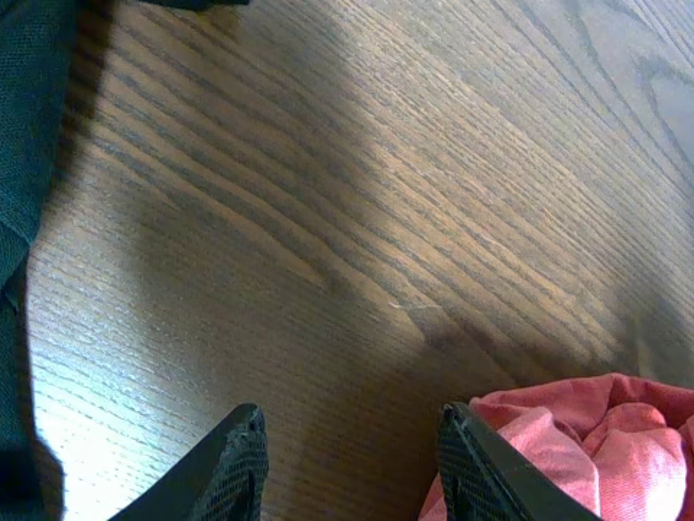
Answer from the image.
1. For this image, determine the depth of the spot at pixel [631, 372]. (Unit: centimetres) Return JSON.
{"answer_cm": 30.7}
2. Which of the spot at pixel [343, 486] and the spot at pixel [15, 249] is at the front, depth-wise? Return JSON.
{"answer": "spot at pixel [15, 249]"}
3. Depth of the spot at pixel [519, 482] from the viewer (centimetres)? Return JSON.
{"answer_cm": 6.1}
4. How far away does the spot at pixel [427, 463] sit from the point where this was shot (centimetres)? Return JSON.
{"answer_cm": 23.8}
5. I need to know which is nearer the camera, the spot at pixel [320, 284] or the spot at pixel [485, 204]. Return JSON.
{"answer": "spot at pixel [320, 284]"}
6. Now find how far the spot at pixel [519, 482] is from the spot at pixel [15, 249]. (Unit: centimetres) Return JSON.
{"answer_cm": 15.3}
